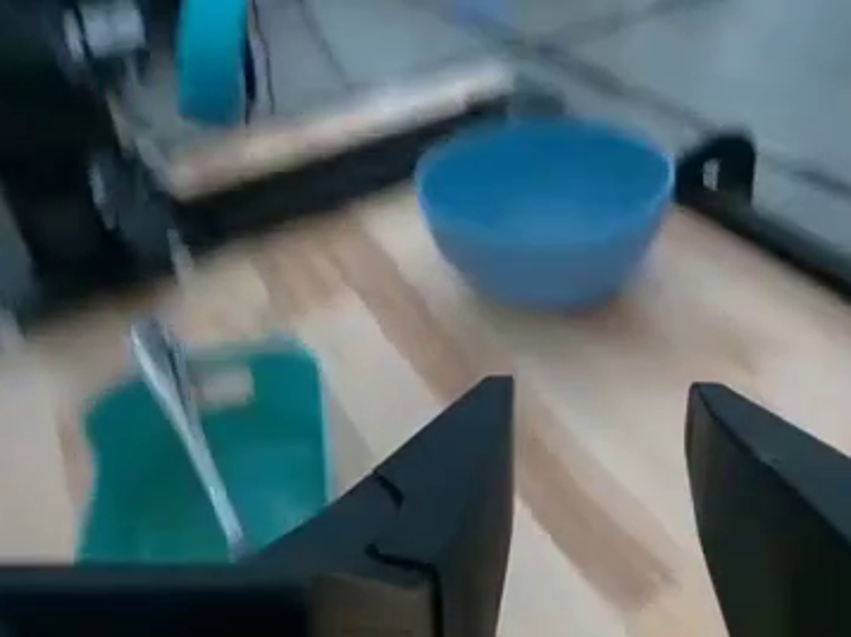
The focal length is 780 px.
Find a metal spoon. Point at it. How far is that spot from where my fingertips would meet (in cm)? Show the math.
Where the fingertips would meet: pixel (606, 411), depth ≈ 10.9 cm
Metal spoon: pixel (158, 356), depth ≈ 34.6 cm
Ahead = object depth - fingertip depth = 34.6 - 10.9 = 23.7 cm
Right of the fingertips ≈ -17.8 cm
Down from the fingertips ≈ 1.6 cm
Distance = sqrt(ahead^2 + right^2 + down^2) = sqrt(23.7^2 + (-17.8)^2 + 1.6^2) = 29.7 cm
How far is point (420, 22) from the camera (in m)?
3.713
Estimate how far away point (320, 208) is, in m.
0.569
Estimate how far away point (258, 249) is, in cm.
53.7
